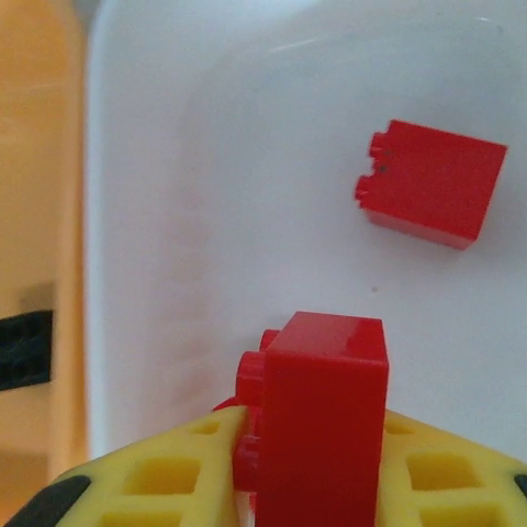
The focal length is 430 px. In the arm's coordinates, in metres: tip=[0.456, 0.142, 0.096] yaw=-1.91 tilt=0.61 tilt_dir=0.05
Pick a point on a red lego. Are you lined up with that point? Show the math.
Red lego: at (322, 401)
Spot straight below the gripper: (297, 431)
Gap right in the picture ~ 0.011 m
Gap up in the picture ~ 0.013 m
Picture right, in the arm's axes = (cos(yaw), sin(yaw)) = (cos(-1.91), sin(-1.91)) = (-0.333, -0.943)
Picture up, in the arm's axes = (-sin(yaw), cos(yaw)) = (0.943, -0.333)
Move = gap right * picture right + gap up * picture up = 0.011 * (-0.333, -0.943) + 0.013 * (0.943, -0.333) = (0.009, -0.015) m
New position = tip + move = (0.456, 0.142) + (0.009, -0.015) = (0.465, 0.127) m
Length of the move = sqrt(0.009**2 + (-0.015)**2) = 0.017 m
Lined up (within 0.02 m)? 0.017 < 0.02, so yes
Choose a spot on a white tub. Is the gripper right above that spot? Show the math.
White tub: at (195, 165)
Spot straight below the gripper: (297, 431)
Gap right in the picture ~ -0.062 m
Gap up in the picture ~ 0.089 m
Picture right, in the arm's axes = (cos(yaw), sin(yaw)) = (cos(-1.91), sin(-1.91)) = (-0.333, -0.943)
Picture up, in the arm's axes = (-sin(yaw), cos(yaw)) = (0.943, -0.333)
Move = gap right * picture right + gap up * picture up = -0.062 * (-0.333, -0.943) + 0.089 * (0.943, -0.333) = (0.105, 0.029) m
New position = tip + move = (0.456, 0.142) + (0.105, 0.029) = (0.561, 0.171) m
Length of the move = sqrt(0.105**2 + 0.029**2) = 0.109 m
Lined up (within 0.02 m)? 0.109 >= 0.02, so no
